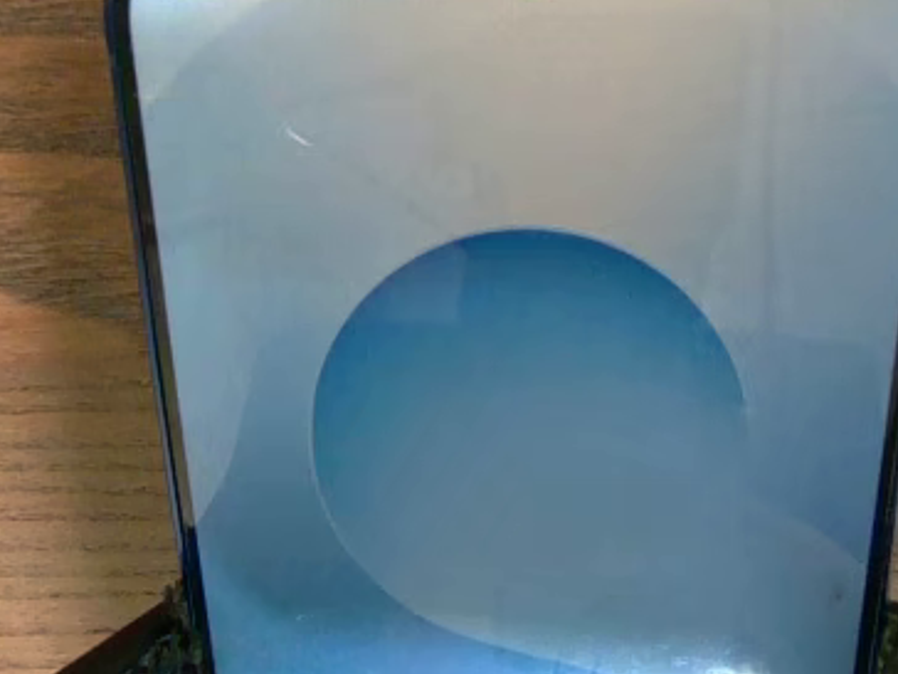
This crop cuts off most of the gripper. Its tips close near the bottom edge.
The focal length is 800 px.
up/down move to align with the phone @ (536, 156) (tool frame) = 2 inches up
